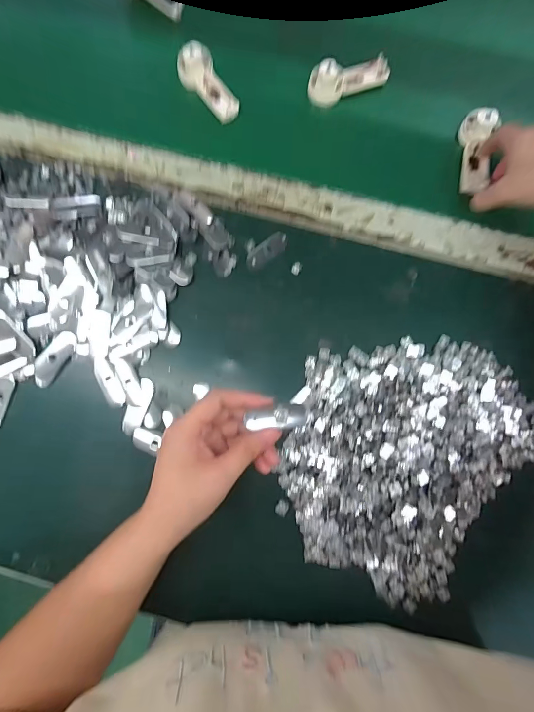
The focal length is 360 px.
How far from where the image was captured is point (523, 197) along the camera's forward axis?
1.026 ft

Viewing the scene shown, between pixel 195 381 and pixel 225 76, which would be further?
pixel 225 76

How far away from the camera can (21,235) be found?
360 millimetres

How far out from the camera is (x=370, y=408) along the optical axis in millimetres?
341

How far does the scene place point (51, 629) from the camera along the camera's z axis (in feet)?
0.89

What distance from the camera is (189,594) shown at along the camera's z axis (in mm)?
399

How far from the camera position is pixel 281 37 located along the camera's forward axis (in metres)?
0.46

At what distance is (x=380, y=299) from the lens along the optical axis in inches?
14.48

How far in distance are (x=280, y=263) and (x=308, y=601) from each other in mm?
382

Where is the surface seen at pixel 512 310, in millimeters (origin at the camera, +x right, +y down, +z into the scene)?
(252, -46, 368)

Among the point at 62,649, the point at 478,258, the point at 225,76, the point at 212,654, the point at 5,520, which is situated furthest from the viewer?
the point at 225,76

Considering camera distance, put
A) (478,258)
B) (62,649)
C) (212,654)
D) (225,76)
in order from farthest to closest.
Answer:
(225,76)
(478,258)
(62,649)
(212,654)

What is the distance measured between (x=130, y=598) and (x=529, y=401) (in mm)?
399

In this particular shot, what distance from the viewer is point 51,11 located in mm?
665

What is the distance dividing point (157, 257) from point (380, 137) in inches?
13.38

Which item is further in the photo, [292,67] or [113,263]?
[292,67]

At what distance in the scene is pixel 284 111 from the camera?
491 millimetres

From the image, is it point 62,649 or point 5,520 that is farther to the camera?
point 5,520

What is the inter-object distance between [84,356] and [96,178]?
0.20 metres

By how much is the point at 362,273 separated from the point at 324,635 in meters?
0.32

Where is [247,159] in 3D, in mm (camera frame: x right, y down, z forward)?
(-29, -284, 517)

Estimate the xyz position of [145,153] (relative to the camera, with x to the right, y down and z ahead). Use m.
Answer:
(-0.136, -0.226, 0.399)

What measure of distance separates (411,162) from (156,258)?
35.1cm
